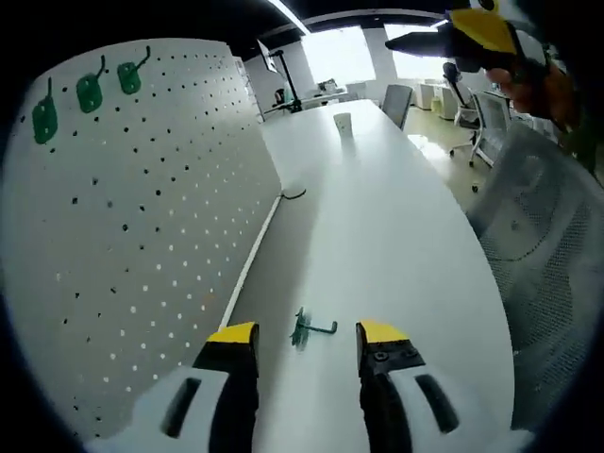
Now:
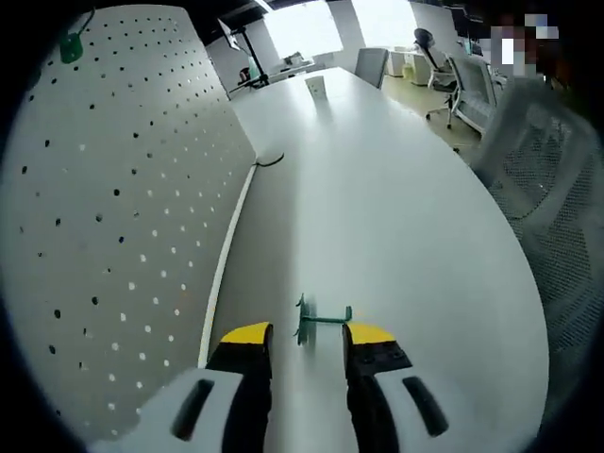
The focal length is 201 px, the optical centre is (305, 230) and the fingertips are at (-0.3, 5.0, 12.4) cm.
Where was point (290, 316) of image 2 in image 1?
[290, 324]
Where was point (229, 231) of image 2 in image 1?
[249, 258]
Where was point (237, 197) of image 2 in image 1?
[260, 227]
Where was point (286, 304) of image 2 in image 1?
[288, 314]
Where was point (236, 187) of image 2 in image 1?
[260, 216]
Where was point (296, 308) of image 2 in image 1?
[295, 317]
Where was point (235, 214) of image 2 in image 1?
[256, 243]
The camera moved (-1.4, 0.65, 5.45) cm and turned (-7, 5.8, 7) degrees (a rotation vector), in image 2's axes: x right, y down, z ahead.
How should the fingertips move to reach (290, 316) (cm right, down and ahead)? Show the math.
Match in image 1: (290, 324)
Lens distortion: too large to triangulate
Depth ≈ 16.6 cm
Right of the camera ≈ -1.3 cm
Down from the camera ≈ 7.7 cm
From the fingertips = (right, down, depth) − fingertips = (-1.3, 7.7, 16.6) − (-0.3, 5.0, 12.4) = (-1.0, 2.7, 4.2) cm
Between the fingers? no
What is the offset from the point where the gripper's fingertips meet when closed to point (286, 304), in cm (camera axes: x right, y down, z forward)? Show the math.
Match in image 1: (288, 314)
Lens distortion: too large to triangulate
Depth ≈ 17.5 cm
Right of the camera ≈ -1.8 cm
Down from the camera ≈ 6.8 cm
From the fingertips = (right, down, depth) − fingertips = (-1.8, 6.8, 17.5) − (-0.3, 5.0, 12.4) = (-1.5, 1.8, 5.1) cm
Between the fingers? no
